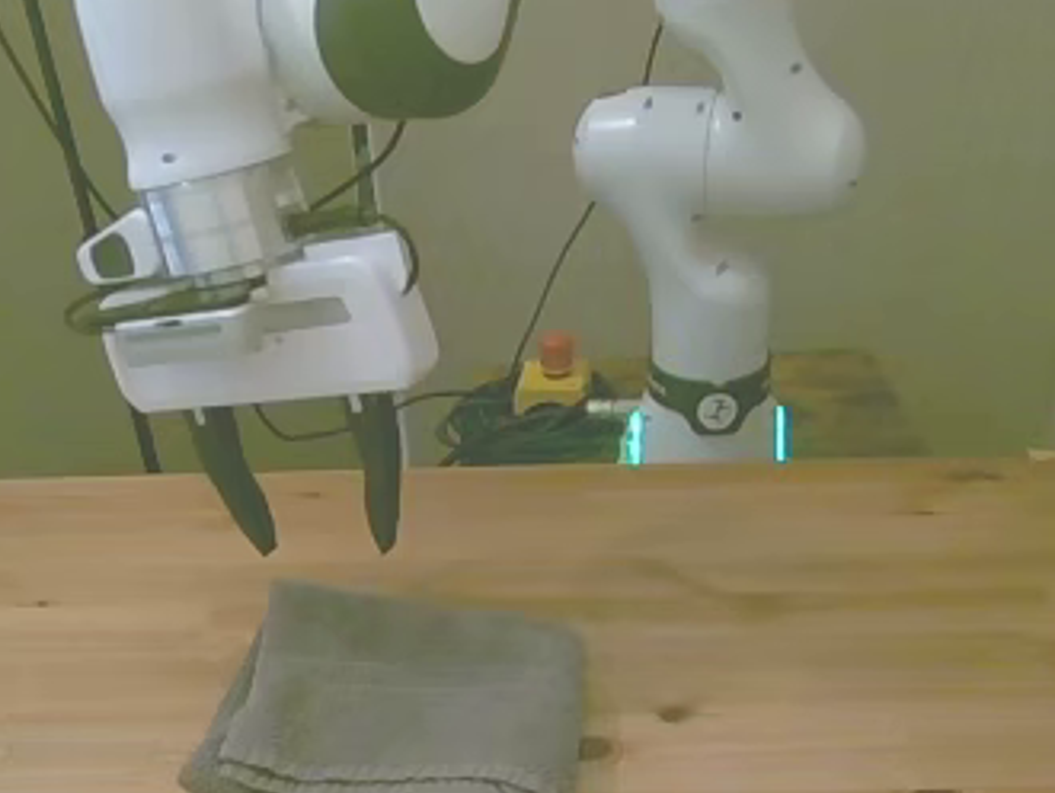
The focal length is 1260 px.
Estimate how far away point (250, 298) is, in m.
0.68
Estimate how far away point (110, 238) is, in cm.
67.5
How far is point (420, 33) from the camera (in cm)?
59.6
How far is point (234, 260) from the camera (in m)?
0.65
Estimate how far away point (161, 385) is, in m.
0.73
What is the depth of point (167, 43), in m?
0.60
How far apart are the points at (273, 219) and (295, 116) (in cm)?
6.9
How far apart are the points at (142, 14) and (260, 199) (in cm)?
9.9
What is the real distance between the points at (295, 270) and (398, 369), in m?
0.07
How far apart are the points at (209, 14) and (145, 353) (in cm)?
19.5
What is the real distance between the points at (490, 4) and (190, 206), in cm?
17.9
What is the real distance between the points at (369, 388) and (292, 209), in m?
0.10
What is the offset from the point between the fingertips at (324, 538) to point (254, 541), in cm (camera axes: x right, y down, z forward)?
-4.4, 0.2, 0.8
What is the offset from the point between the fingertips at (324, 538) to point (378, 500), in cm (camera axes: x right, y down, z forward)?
3.7, -2.1, -4.1
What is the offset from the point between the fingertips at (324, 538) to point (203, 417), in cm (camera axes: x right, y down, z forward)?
-6.7, -7.1, -2.3
